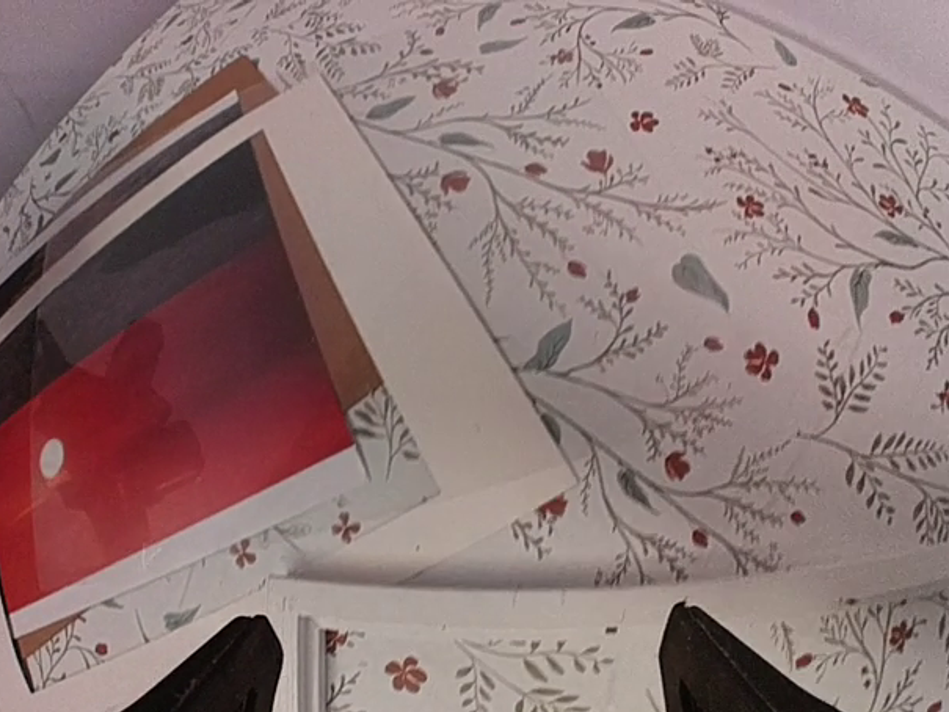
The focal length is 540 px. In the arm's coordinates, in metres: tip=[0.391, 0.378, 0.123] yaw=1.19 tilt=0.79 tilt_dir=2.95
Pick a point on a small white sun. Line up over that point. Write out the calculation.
Small white sun: at (54, 454)
Spot straight below the gripper: (520, 596)
Gap right in the picture ~ -0.278 m
Gap up in the picture ~ 0.064 m
Picture right, in the arm's axes = (cos(yaw), sin(yaw)) = (cos(1.19), sin(1.19)) = (0.372, 0.928)
Picture up, in the arm's axes = (-sin(yaw), cos(yaw)) = (-0.928, 0.372)
Move = gap right * picture right + gap up * picture up = -0.278 * (0.372, 0.928) + 0.064 * (-0.928, 0.372) = (-0.163, -0.234) m
Target = tip + move = (0.391, 0.378) + (-0.163, -0.234) = (0.228, 0.144) m
Distance to move = sqrt((-0.163)**2 + (-0.234)**2) = 0.285 m
Lined up before moving (within 0.02 m)? 0.285 >= 0.02, so no
